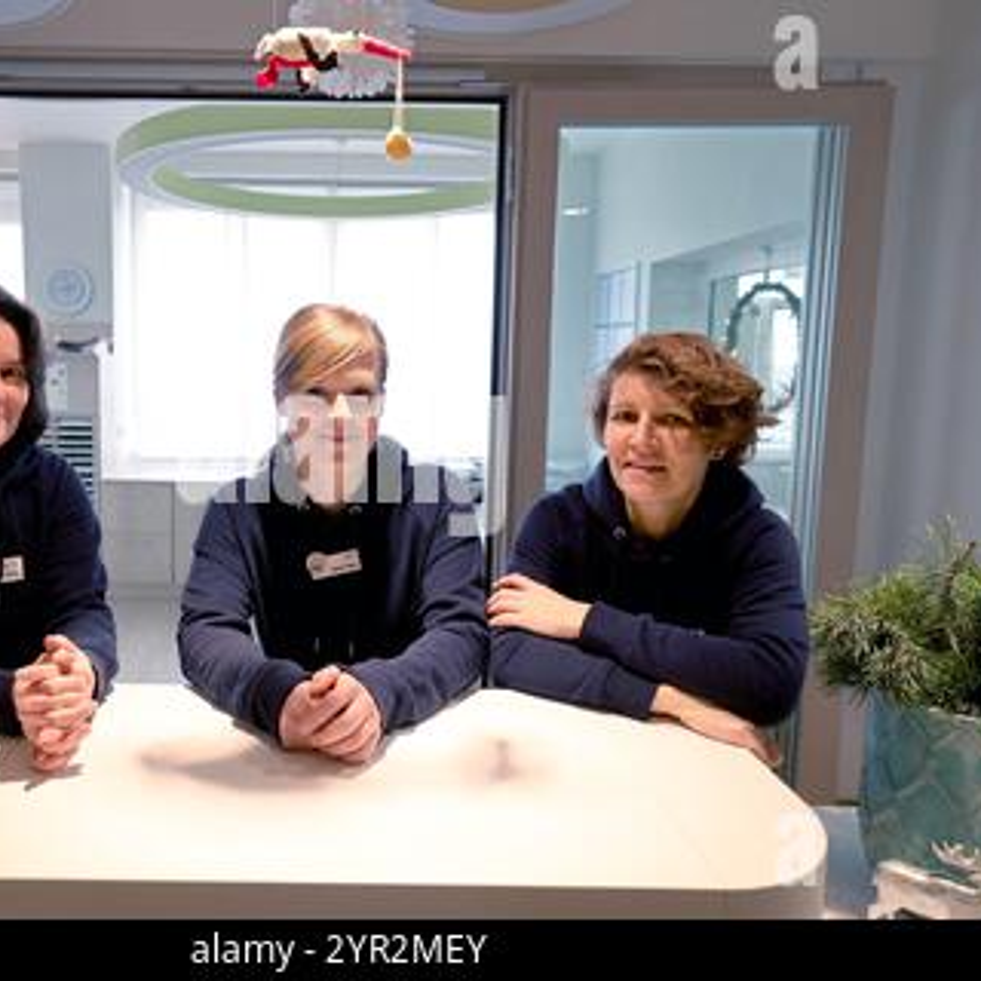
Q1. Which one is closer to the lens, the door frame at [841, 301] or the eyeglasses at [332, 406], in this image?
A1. From the camera's viewpoint, the closer of the door frame at [841, 301] and the eyeglasses at [332, 406] is the eyeglasses.

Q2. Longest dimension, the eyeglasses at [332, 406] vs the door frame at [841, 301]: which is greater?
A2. Between the eyeglasses at [332, 406] and the door frame at [841, 301], the one that would be longer end to end is the door frame.

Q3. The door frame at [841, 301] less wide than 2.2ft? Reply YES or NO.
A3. NO

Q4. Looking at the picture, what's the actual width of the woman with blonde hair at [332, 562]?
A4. The estimated width of the woman with blonde hair at [332, 562] is 1.3ft.

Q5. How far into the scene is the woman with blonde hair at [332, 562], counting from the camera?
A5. From the lens, the woman with blonde hair at [332, 562] is about 5.0ft away.

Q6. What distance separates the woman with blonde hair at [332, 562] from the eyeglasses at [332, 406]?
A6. The actual distance between the woman with blonde hair at [332, 562] and the eyeglasses at [332, 406] is close to 0.8ft.

